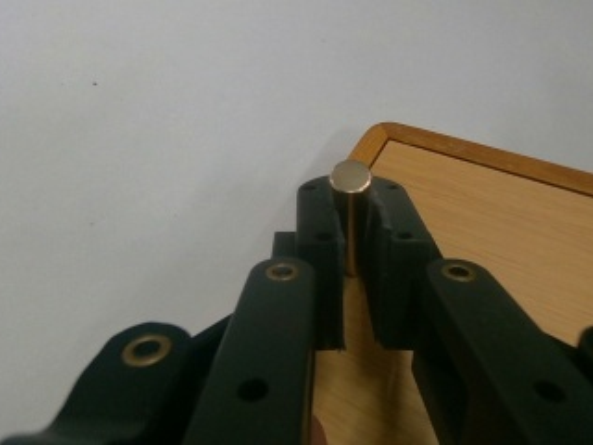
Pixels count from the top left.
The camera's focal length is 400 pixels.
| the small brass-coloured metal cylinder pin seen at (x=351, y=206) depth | 9.5 centimetres |
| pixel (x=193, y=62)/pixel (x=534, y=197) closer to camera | pixel (x=534, y=197) |
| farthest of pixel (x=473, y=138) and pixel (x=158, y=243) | pixel (x=473, y=138) |
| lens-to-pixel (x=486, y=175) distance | 11.4 centimetres |
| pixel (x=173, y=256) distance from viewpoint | 12.6 centimetres |
